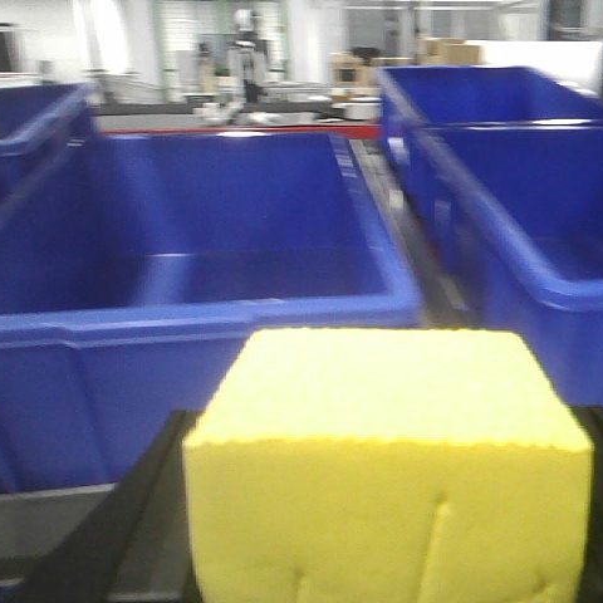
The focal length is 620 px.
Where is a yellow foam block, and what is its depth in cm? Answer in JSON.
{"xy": [368, 465], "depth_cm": 7.5}
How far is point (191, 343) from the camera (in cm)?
41.4
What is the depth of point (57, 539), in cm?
46.7
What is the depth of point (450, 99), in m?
1.197
